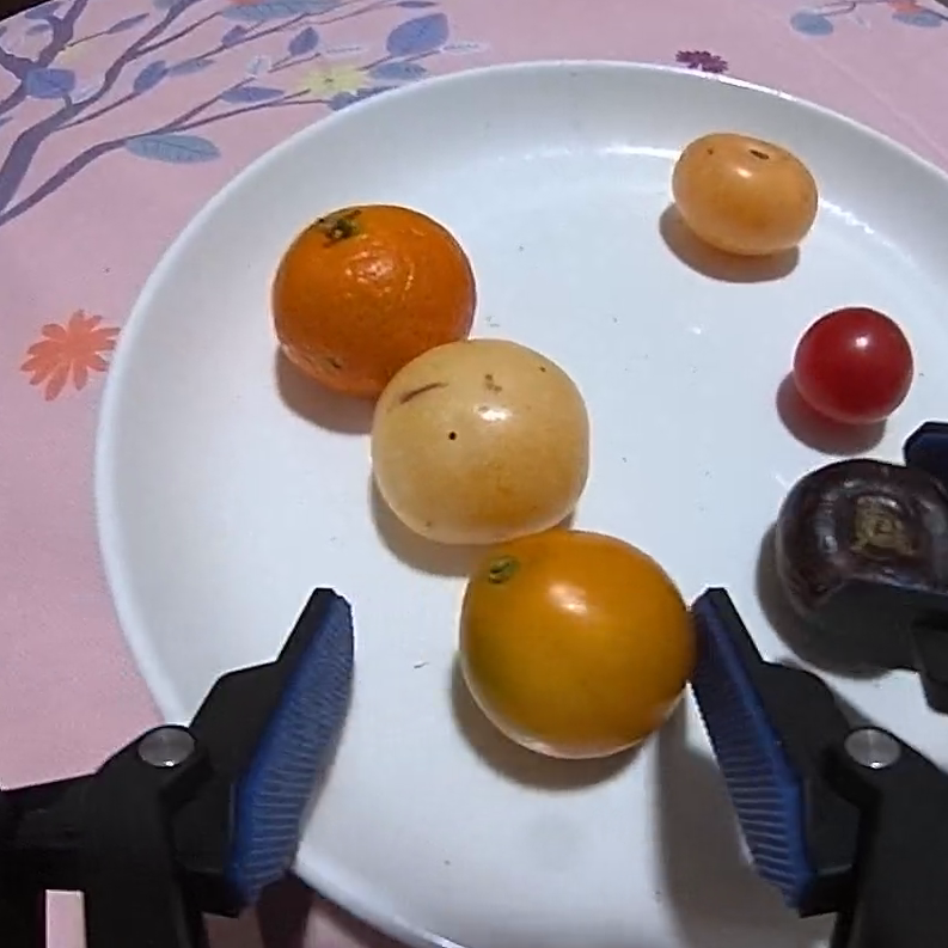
The real-world width of the pale yellow fruit at (478, 438) is close to 41mm.
Looking through the camera, the cherry tomato at (850, 362) is about 160mm away.
The vector from the pale yellow fruit at (478, 438) to the white plate at (604, 885) has a length of 81mm.
